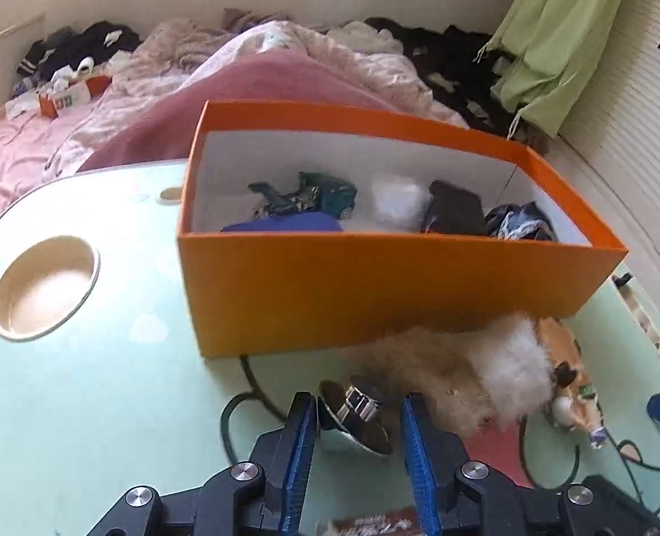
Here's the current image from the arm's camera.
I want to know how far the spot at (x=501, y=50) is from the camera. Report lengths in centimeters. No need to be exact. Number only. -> 89
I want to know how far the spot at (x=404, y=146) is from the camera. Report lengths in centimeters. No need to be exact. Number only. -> 22
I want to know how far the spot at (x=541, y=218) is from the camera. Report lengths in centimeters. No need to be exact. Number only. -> 21
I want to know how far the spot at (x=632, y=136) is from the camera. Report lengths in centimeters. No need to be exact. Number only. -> 64
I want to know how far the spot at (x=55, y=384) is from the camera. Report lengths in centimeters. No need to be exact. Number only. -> 12
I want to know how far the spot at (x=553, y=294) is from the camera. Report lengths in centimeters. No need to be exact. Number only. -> 17
